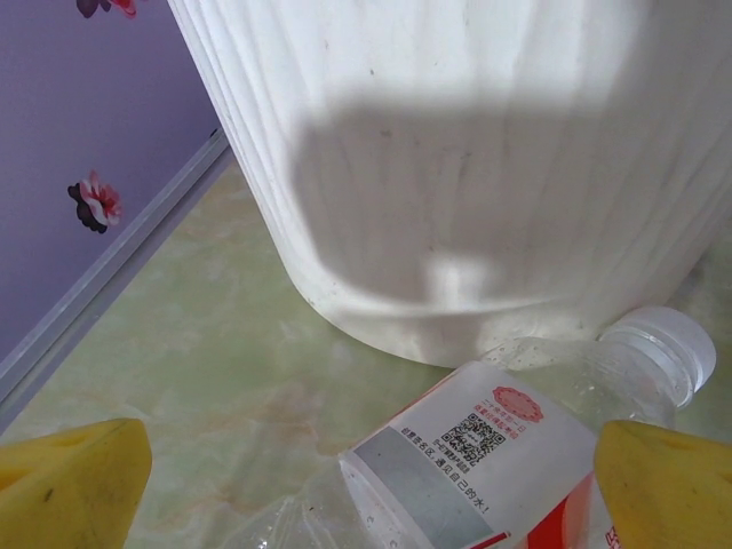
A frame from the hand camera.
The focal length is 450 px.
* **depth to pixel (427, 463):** 4.0in.
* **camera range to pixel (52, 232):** 11.6in.
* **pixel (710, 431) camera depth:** 6.4in.
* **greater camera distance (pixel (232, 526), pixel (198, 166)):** Pixel (198, 166).
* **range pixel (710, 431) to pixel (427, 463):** 5.0in.
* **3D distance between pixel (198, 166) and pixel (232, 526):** 12.2in.
